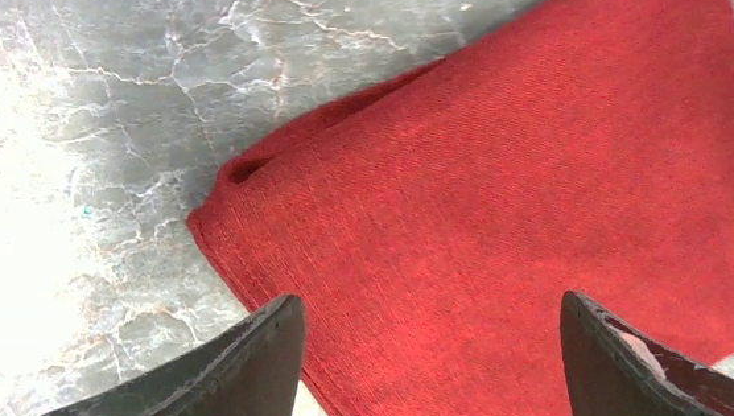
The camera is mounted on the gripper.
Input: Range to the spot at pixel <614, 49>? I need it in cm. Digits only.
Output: 23.2
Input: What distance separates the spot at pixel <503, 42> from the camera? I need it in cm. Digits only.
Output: 21.2
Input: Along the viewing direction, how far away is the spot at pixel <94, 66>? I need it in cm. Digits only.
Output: 17.9
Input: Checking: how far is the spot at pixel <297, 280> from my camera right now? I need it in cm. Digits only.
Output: 21.0
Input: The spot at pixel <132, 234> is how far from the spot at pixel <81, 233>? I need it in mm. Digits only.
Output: 14
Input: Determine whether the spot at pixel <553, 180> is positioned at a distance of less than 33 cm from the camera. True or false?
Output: true
